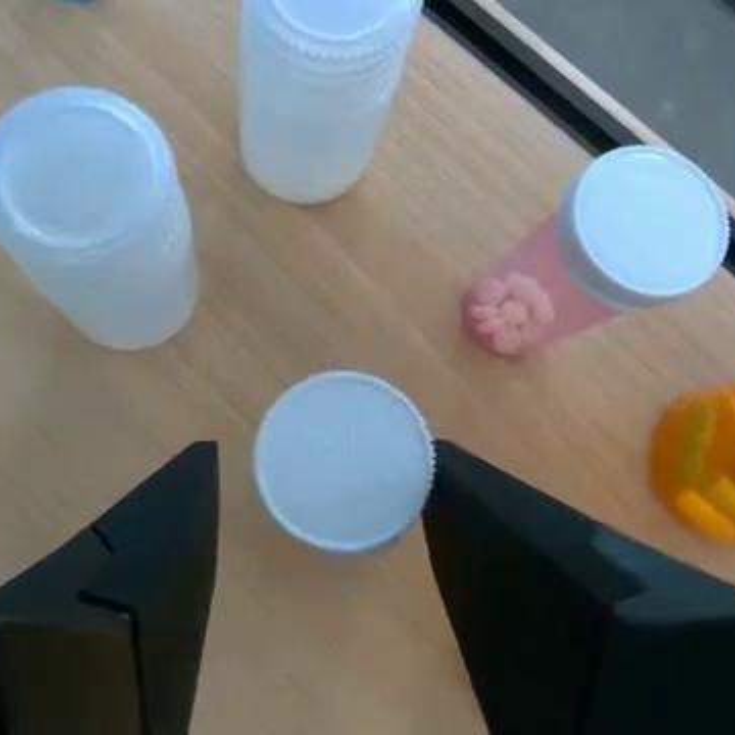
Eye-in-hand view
Query: If this photo were mirrored left-to-right, would the cap at (341,450) appear on the left or right of the small white-capped bottle at (82,205)?
Result: Left
Query: Passing an item from the spot of the cap at (341,450) to the spot of the small white-capped bottle at (82,205), which image direction does it move: left or right?
Result: Left
